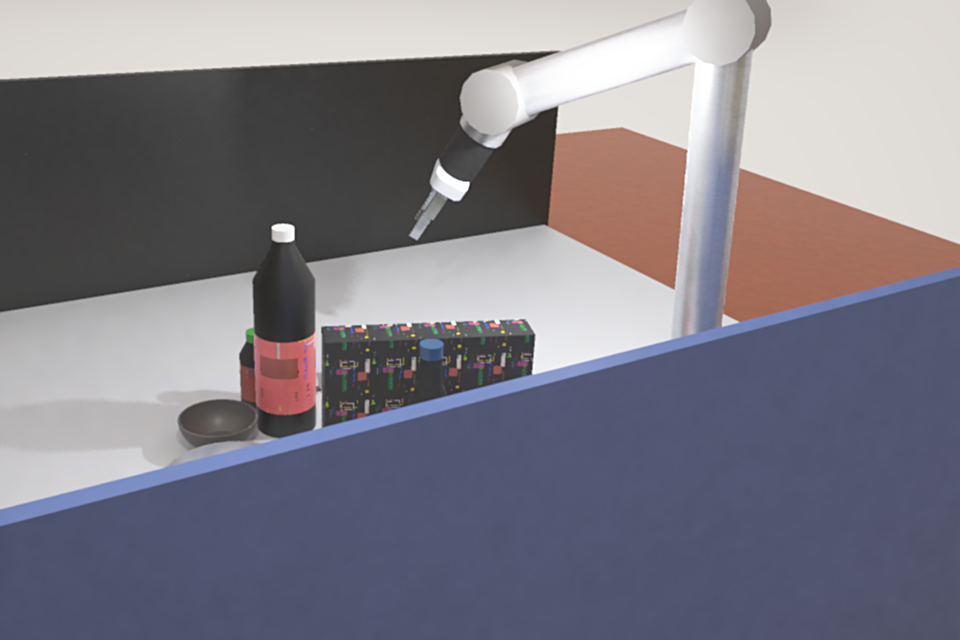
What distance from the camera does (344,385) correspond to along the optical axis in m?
1.421

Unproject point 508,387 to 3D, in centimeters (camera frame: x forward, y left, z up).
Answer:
(90.5, -2.5, -5.9)

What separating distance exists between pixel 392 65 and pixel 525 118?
0.630 meters

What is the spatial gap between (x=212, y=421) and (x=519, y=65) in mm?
705

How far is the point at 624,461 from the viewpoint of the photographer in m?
1.017

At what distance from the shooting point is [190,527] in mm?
765

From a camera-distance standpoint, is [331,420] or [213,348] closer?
[331,420]

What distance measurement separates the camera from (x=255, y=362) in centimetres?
150.0

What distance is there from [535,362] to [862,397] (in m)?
0.685

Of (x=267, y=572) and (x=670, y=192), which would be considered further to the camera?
(x=670, y=192)

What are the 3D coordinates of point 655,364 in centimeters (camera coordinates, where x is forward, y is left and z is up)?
(98.8, -16.7, -4.2)

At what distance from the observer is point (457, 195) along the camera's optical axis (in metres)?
1.641

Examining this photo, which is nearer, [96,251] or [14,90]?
[14,90]

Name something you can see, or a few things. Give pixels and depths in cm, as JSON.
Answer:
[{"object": "bottle", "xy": [284, 339], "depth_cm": 145.7}]

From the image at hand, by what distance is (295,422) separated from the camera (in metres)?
1.516

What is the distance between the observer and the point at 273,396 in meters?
1.494

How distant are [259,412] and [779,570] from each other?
0.756 m

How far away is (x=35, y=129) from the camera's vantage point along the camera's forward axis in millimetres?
1784
